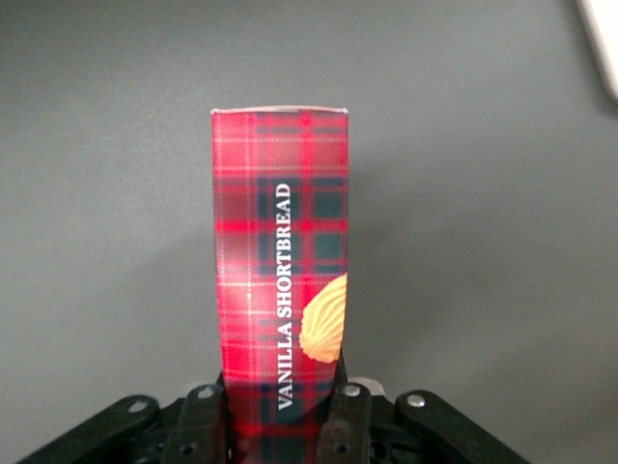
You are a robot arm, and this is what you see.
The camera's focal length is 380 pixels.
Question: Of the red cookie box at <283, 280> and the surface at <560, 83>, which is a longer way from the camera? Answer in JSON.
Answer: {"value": "surface at <560, 83>"}

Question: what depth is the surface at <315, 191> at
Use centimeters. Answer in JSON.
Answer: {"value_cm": 10.8}

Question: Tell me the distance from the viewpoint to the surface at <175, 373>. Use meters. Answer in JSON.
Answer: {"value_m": 0.328}

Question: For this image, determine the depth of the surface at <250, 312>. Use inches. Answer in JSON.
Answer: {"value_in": 4.5}

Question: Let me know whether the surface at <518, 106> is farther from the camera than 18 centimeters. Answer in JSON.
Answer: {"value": true}

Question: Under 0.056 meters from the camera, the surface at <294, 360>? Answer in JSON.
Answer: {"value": false}

